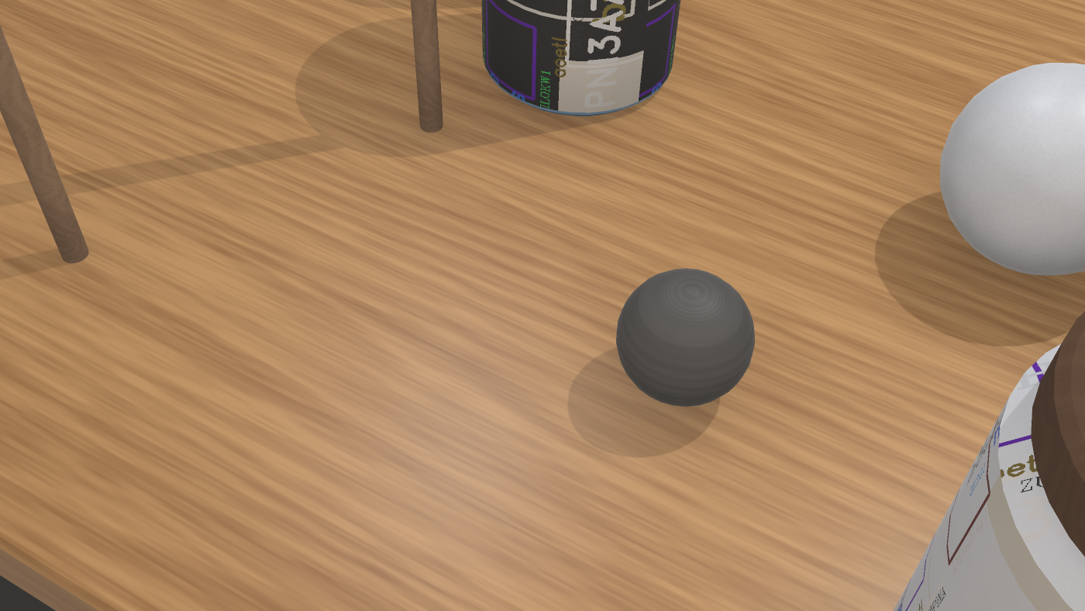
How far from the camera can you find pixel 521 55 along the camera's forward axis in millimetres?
411

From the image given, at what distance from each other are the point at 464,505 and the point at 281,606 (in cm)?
5.5

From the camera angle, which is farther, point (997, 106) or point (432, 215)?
point (432, 215)

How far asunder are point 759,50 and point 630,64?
74 mm

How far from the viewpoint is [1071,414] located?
0.184 m

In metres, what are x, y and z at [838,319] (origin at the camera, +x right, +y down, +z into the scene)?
(0.094, 0.005, 0.364)

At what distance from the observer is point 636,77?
41.7 cm

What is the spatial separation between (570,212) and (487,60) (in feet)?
0.258

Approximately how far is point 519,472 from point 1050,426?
0.541ft

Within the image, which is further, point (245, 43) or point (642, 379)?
point (245, 43)

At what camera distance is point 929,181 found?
16.09 inches

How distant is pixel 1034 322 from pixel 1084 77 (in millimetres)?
77

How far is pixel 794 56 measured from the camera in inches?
17.94

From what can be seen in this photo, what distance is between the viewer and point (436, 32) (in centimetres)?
39.1

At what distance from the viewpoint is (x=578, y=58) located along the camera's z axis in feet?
1.324

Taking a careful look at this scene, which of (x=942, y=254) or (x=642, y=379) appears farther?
(x=942, y=254)

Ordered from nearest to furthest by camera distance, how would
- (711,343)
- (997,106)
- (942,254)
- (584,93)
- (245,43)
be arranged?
(711,343), (997,106), (942,254), (584,93), (245,43)

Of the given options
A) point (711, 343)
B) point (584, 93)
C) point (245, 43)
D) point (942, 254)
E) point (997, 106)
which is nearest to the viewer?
point (711, 343)

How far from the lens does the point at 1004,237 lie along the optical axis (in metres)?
0.349

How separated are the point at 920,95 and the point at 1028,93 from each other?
0.100 m

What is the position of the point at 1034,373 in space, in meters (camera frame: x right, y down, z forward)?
(0.091, 0.013, 0.213)

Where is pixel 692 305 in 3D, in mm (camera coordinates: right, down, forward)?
(41, 0, 314)

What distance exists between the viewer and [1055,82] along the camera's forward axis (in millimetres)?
341
